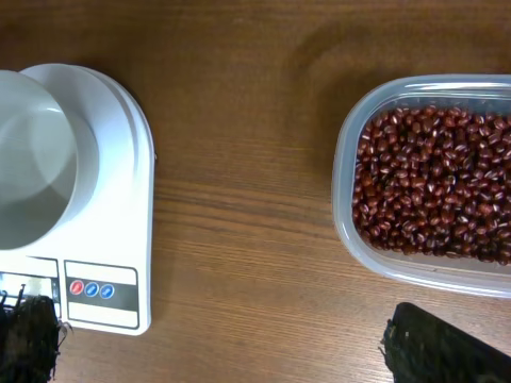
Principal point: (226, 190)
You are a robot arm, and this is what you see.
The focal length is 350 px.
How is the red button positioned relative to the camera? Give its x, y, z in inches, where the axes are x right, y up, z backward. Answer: [-5.1, -3.2, -11.6]
